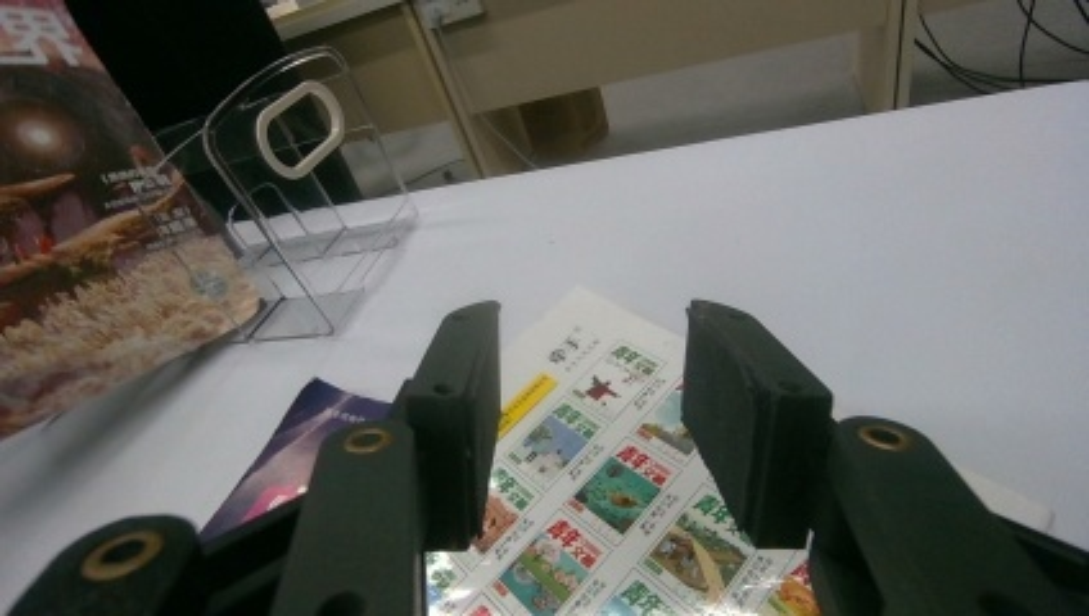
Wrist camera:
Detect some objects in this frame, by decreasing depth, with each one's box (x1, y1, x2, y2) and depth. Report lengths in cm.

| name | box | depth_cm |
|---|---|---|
| black office chair | [67, 0, 362, 216] | 128.3 |
| colorful magazine | [0, 0, 259, 436] | 36.5 |
| purple magazine | [200, 380, 390, 542] | 26.6 |
| colorful magazine | [426, 290, 819, 616] | 19.1 |

